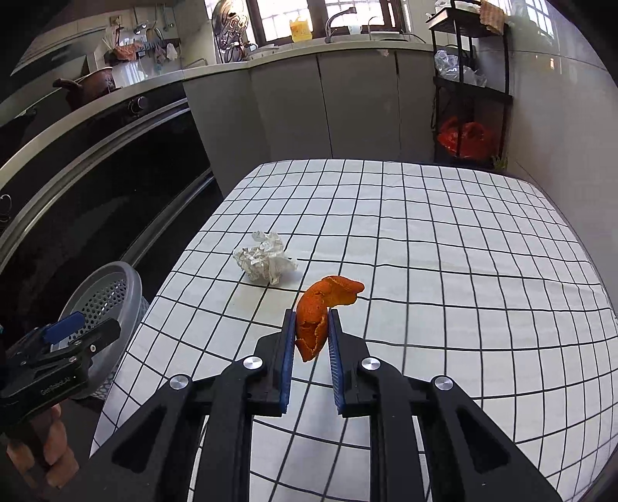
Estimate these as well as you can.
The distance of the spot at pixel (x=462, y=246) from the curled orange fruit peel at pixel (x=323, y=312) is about 23.9 centimetres.
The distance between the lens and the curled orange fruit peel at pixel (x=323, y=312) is 12.2 centimetres.
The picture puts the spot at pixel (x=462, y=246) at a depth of 26.1 centimetres.
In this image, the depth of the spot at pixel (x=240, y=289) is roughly 27.3 centimetres.
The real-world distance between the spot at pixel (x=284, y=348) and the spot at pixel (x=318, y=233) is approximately 24.7 centimetres.
